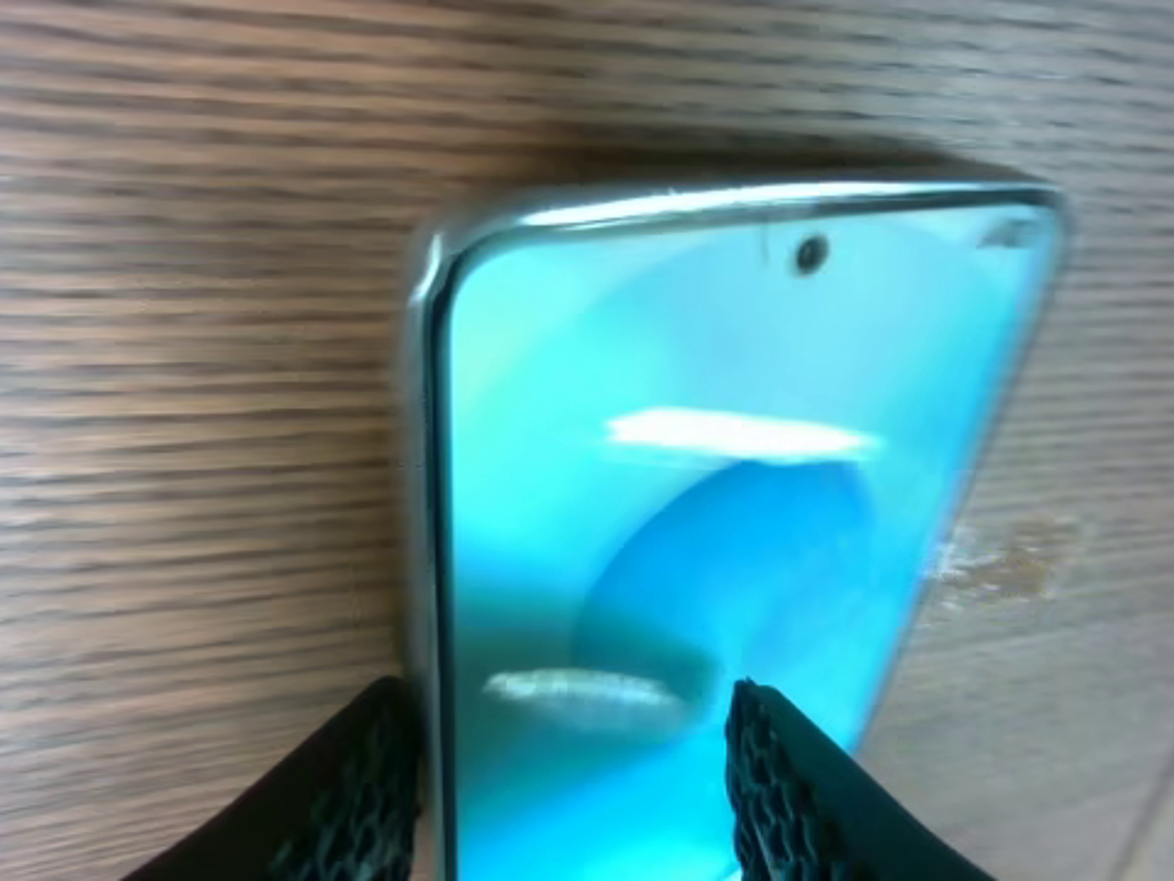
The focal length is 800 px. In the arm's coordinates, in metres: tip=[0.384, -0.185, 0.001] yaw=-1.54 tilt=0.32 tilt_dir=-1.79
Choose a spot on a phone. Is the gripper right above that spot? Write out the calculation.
Phone: pixel (712, 358)
Going straight down, the gripper lands at: (577, 721)
Gap right in the image ≈ 0.013 m
Gap up in the image ≈ 0.046 m
Image right, in the arm's axes = (cos(yaw), sin(yaw)) = (cos(-1.54), sin(-1.54)) = (0.031, -1.000)
Image up, in the arm's axes = (-sin(yaw), cos(yaw)) = (1.000, 0.031)
Move = gap right × image right + gap up × image up = 0.013 × (0.031, -1.000) + 0.046 × (1.000, 0.031) = (0.046, -0.012) m
New position = tip + move = (0.384, -0.185) + (0.046, -0.012) = (0.430, -0.197) m
Length of the move = √(0.046² + (-0.012)²) = 0.048 m
Lined up (within 0.02 m)? 0.048 ≥ 0.02, so no
